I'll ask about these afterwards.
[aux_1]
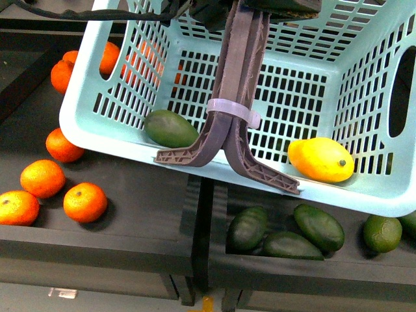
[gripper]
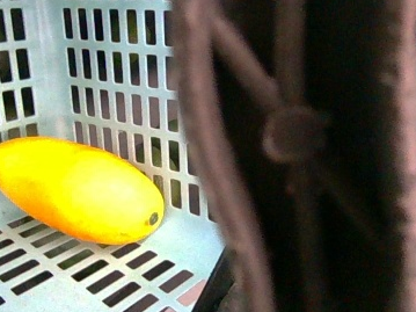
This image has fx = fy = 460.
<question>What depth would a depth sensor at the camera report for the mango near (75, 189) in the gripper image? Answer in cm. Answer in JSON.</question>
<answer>{"value_cm": 28.3}</answer>
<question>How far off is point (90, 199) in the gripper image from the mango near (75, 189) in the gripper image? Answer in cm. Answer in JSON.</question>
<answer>{"value_cm": 1.1}</answer>
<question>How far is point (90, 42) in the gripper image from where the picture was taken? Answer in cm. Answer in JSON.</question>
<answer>{"value_cm": 30.0}</answer>
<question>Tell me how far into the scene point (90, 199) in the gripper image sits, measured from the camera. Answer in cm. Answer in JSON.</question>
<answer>{"value_cm": 28.3}</answer>
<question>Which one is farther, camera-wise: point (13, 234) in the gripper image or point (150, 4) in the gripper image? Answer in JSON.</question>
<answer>{"value": "point (13, 234) in the gripper image"}</answer>
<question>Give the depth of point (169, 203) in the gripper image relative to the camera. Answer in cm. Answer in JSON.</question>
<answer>{"value_cm": 30.4}</answer>
